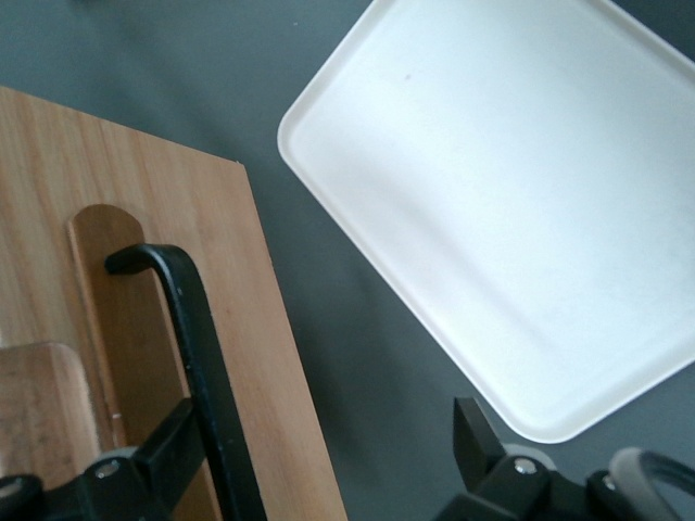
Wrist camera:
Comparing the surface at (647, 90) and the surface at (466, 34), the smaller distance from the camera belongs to the surface at (647, 90).
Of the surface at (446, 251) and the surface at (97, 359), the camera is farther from the surface at (446, 251).
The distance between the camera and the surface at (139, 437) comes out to 147 millimetres.
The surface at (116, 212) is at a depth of 176 millimetres.
